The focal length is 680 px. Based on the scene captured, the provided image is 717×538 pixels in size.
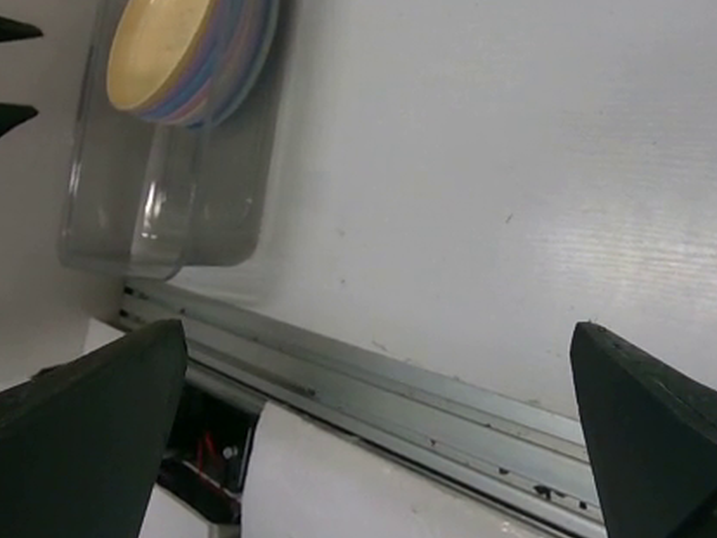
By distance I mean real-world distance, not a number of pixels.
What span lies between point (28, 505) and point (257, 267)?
540mm

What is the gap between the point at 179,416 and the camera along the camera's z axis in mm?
671

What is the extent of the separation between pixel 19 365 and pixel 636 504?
86.2 cm

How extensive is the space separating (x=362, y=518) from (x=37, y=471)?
408 mm

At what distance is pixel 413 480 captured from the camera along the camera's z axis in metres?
0.444

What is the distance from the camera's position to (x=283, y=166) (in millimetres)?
617

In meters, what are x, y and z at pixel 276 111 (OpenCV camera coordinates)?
(-0.076, -0.147, 0.637)

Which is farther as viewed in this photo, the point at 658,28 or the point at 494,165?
the point at 494,165

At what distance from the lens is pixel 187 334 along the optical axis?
28.63 inches

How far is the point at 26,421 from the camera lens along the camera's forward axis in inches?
3.63

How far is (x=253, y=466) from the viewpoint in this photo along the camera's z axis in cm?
57.5

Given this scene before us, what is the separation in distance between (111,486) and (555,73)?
36.8 centimetres

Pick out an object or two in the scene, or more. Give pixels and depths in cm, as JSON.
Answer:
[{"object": "bin", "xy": [163, 185], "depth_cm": 79.5}, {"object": "metal rail", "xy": [404, 400], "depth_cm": 47.5}]

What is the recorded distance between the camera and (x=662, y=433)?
9.5 centimetres

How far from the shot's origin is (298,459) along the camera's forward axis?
534 mm

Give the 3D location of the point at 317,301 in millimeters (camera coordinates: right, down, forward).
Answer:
(-32, 26, 555)

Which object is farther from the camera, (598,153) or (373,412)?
(373,412)
